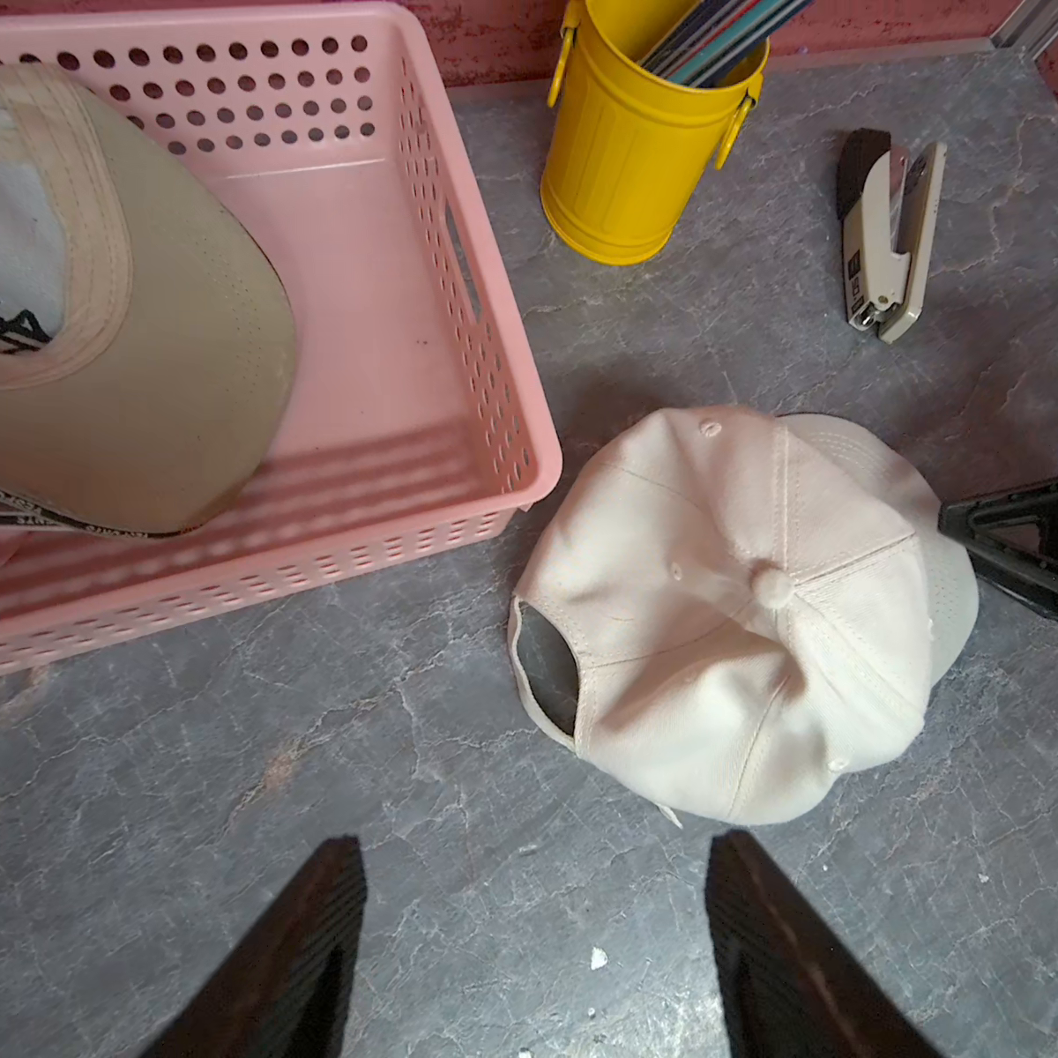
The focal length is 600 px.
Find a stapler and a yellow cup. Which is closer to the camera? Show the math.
Stapler: pixel (886, 192), depth: about 41.2 cm
Yellow cup: pixel (639, 130), depth: about 29.8 cm
Comparison: 29.8 < 41.2
Answer: yellow cup
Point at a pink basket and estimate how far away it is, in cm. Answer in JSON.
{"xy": [298, 100], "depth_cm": 32.0}
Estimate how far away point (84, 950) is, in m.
0.243
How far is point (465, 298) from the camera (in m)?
0.300
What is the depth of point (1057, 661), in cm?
36.9
